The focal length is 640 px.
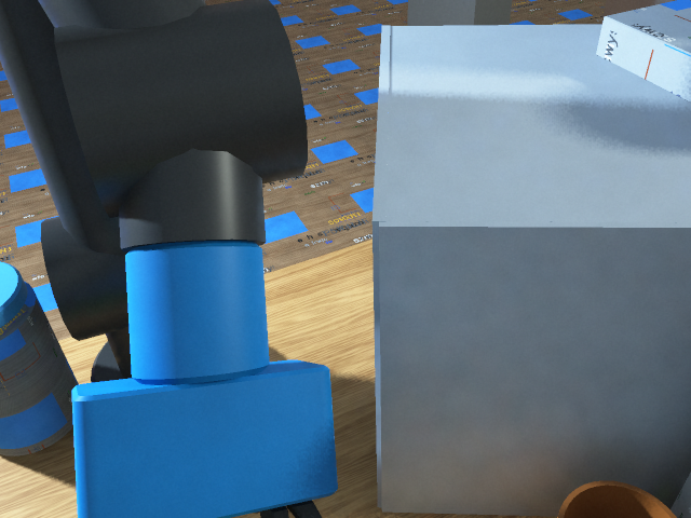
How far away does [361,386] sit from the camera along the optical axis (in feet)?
1.820

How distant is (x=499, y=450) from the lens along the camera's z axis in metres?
0.409

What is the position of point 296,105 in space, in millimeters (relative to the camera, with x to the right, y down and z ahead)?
(-22, -71, 295)

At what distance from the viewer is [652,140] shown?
0.350 metres

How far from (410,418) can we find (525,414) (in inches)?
2.71

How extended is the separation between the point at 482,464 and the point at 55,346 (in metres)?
0.330

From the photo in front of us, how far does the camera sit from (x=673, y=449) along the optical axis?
39.8cm

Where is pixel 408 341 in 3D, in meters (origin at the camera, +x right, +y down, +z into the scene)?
(0.034, 0.045, 0.349)

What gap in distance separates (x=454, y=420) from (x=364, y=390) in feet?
0.554

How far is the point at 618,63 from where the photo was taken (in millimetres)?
424

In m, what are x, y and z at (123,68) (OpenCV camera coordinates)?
(-0.094, -0.081, 0.274)

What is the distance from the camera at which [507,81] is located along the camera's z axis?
16.31 inches

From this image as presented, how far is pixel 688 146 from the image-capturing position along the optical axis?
34.4 cm

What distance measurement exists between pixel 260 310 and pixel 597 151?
0.650ft

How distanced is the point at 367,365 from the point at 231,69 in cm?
34.6

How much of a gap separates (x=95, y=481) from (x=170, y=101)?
0.532 ft

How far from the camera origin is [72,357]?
596 millimetres

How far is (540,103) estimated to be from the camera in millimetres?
389
